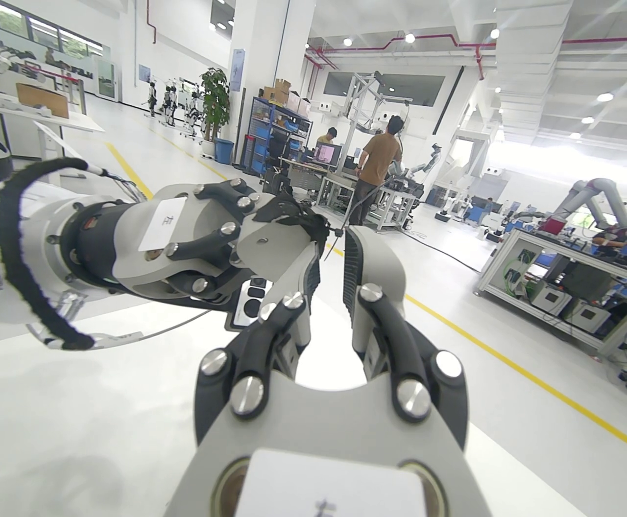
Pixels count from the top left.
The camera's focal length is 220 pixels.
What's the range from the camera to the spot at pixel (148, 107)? approximately 5578 mm
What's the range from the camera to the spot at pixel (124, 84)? approximately 5224 mm
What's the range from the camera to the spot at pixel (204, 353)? approximately 379 mm
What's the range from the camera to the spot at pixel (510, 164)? approximately 5843 mm
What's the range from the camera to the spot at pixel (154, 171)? approximately 3107 mm
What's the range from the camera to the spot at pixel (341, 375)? approximately 428 mm
